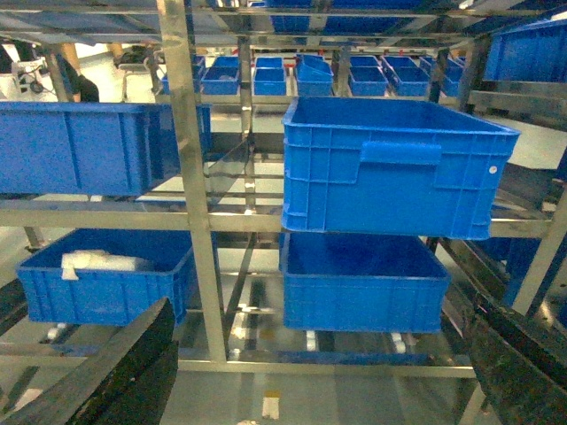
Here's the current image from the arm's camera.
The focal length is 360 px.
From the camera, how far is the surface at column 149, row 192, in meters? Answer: ~0.740 m
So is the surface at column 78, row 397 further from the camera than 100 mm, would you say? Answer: no
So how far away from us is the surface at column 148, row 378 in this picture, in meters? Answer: ~0.083 m
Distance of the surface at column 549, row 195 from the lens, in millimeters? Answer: ~644 mm
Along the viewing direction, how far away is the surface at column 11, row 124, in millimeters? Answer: ~645 mm
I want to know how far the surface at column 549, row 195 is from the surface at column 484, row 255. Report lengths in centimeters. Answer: ~56.3 cm
